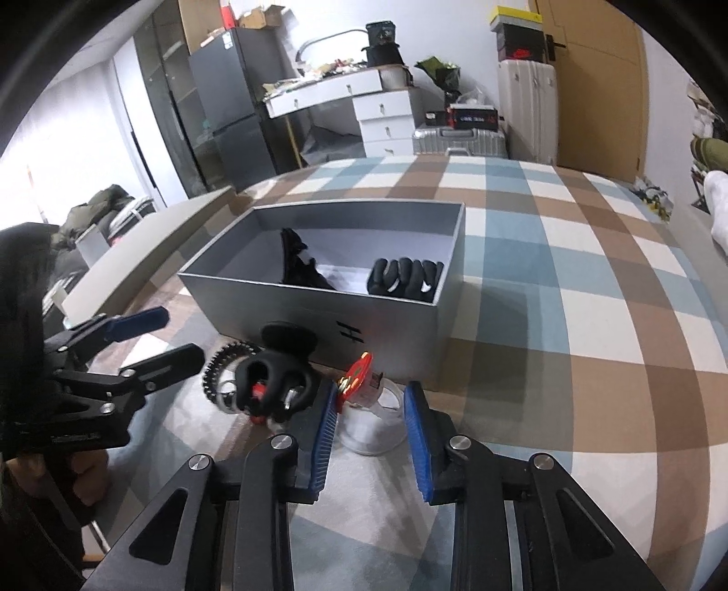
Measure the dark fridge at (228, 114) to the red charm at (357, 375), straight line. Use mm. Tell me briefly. About 2273 mm.
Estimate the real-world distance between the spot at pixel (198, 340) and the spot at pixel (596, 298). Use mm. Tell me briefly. Close to 331 mm.
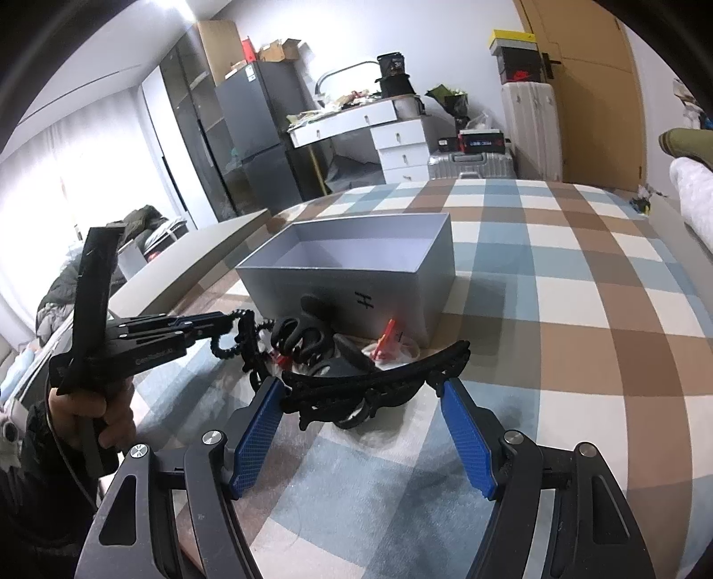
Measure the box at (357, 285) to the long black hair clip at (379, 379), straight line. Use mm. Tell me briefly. About 83 mm.
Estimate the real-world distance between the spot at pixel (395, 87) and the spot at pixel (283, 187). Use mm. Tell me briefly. Close to 1181 mm.
